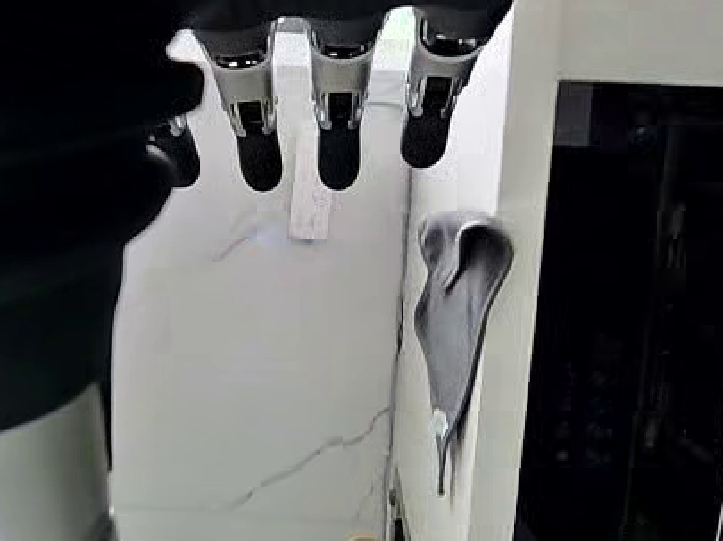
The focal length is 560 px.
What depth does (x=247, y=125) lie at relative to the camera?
0.161 meters

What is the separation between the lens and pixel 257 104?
0.156 metres

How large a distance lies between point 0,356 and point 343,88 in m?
0.121

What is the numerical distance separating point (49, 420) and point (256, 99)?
11.1cm

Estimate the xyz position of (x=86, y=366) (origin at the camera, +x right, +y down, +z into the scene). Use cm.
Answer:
(-3.3, 1.2, 6.6)

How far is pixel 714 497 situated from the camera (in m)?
0.516

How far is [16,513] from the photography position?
2.60 inches

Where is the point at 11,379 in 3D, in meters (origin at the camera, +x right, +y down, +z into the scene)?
(-0.038, 0.012, 0.059)

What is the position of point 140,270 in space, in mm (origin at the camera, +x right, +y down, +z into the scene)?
(-334, 0, 825)

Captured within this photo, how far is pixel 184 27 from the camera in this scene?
0.067 m

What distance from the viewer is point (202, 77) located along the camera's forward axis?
0.076 metres

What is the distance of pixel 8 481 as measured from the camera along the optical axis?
0.064 m

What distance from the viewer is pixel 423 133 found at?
0.583 ft

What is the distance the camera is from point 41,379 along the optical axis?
61 millimetres
